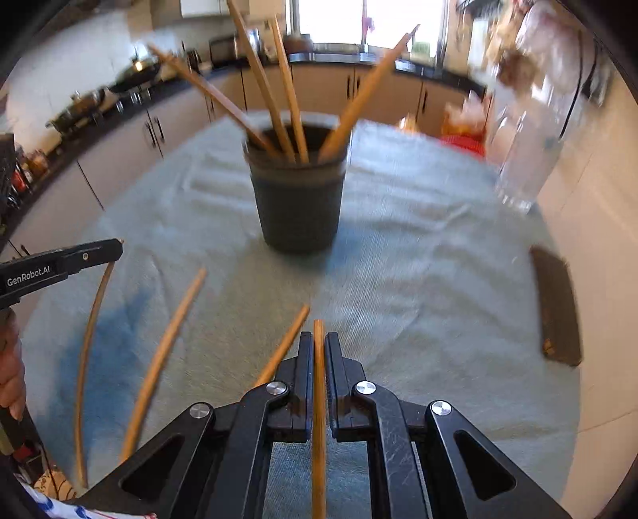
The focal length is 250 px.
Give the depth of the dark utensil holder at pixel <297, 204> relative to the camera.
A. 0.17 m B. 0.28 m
A.
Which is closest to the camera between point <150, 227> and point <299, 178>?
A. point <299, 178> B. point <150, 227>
A.
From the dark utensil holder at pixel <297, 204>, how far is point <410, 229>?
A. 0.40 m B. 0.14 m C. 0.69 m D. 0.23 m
B.
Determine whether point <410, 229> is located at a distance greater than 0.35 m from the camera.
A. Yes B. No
B.
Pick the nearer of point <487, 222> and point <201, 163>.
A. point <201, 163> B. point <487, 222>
B.
